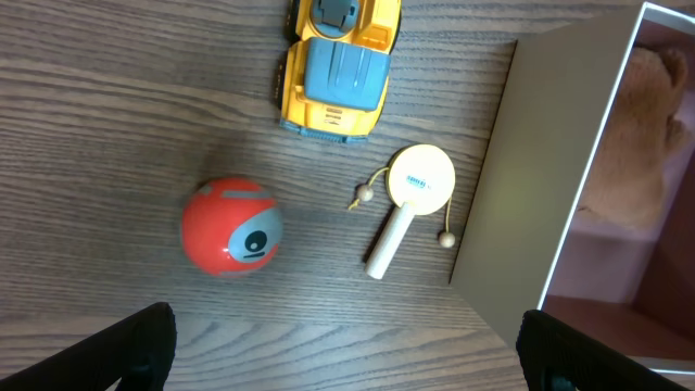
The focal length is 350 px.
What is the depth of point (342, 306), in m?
0.27
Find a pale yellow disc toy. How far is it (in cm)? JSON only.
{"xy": [420, 178], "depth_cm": 24.8}
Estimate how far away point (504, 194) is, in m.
0.23
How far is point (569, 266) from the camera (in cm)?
29.8
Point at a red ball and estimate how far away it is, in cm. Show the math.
Position in the image: (232, 218)
Edges: (181, 227), (281, 227)
Apparent span = 281 - 181 = 100 px
Actual span ≈ 5.3 cm
Depth = focal length · actual span / apparent span = 350 · 5.3 / 100 = 18.6 cm
